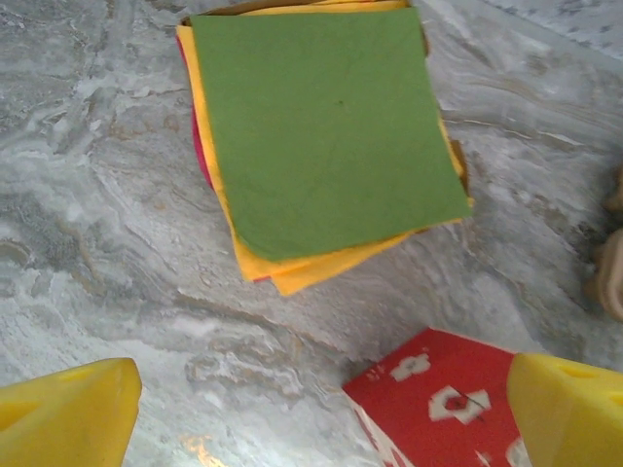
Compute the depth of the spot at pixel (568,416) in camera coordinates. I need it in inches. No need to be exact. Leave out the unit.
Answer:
3
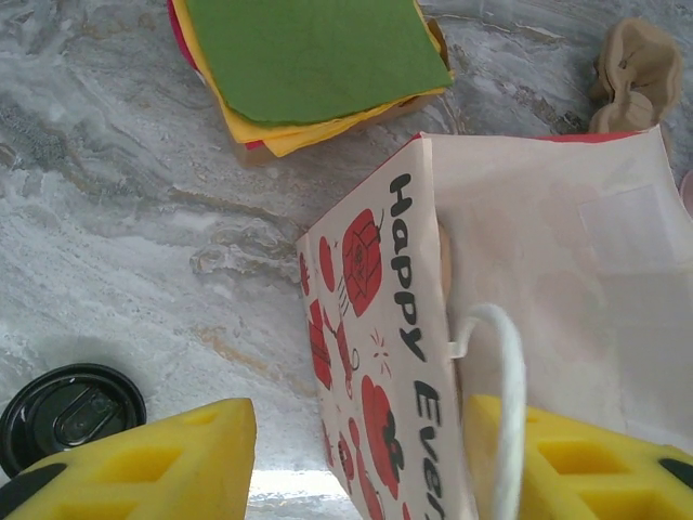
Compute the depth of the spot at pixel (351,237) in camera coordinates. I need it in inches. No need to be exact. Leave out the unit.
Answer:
9
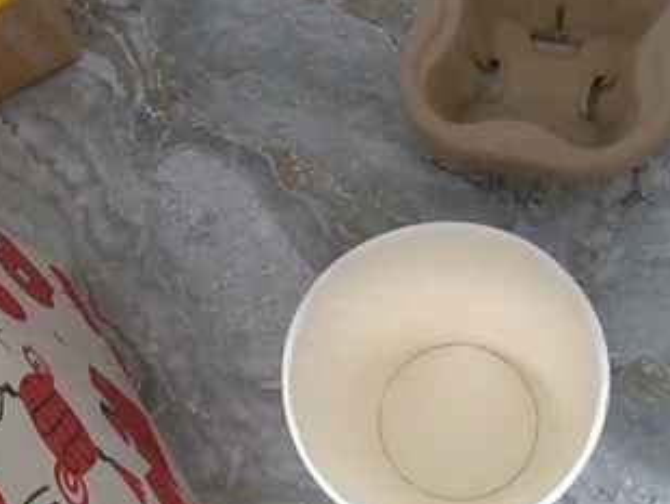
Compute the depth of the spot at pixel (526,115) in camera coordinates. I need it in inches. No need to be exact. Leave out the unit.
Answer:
15
